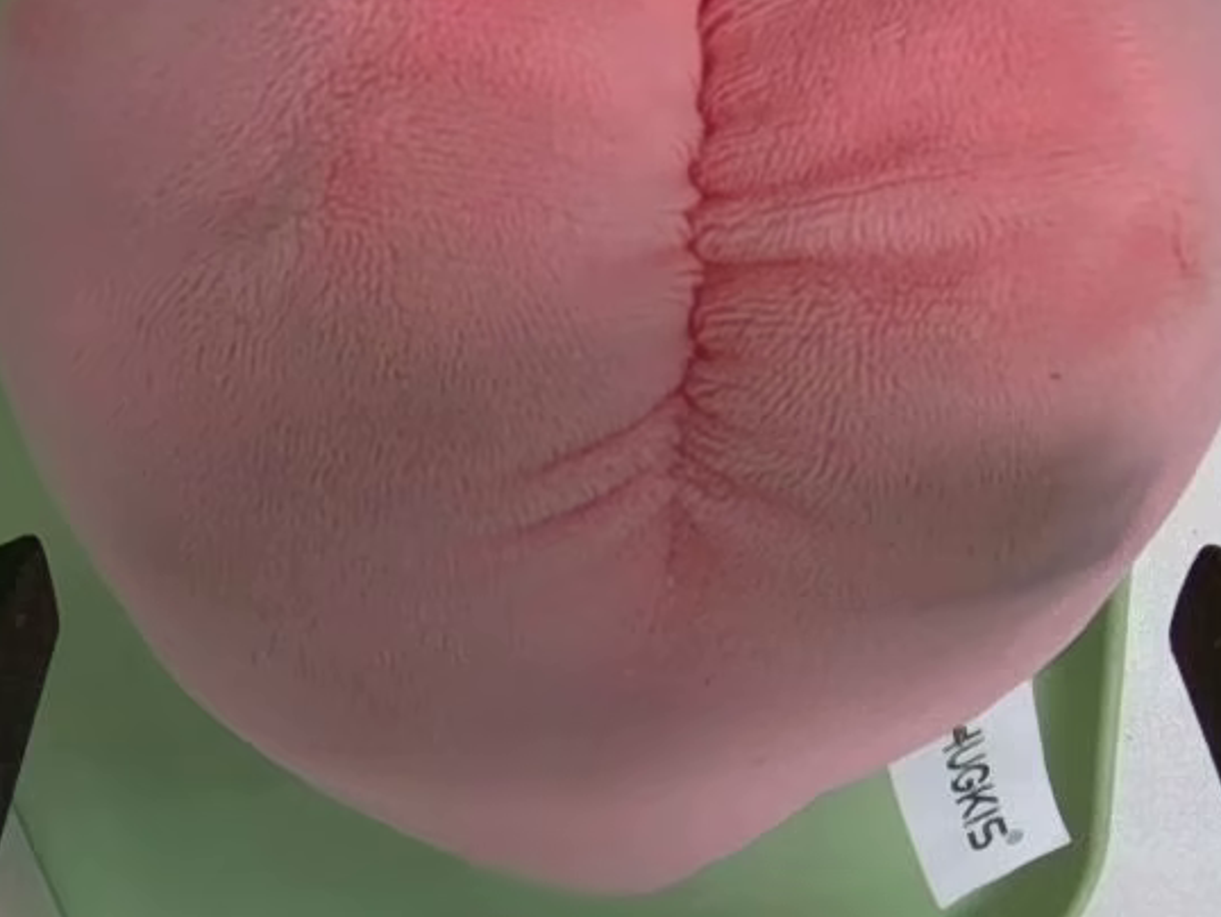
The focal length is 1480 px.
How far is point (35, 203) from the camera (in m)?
0.121
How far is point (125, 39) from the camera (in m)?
0.111
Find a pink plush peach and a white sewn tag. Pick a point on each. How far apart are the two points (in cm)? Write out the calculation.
Pink plush peach: at (607, 337), depth ≈ 11.4 cm
White sewn tag: at (981, 825), depth ≈ 23.3 cm
Difference in the image plane ≈ 8.6 cm
Depth difference = 23.3 − 11.4 = 11.9 cm
Straight-line distance = √(difference in the image plane² + depth difference²) = √(8.6² + 11.9²) = 14.7 cm
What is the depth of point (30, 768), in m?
0.217
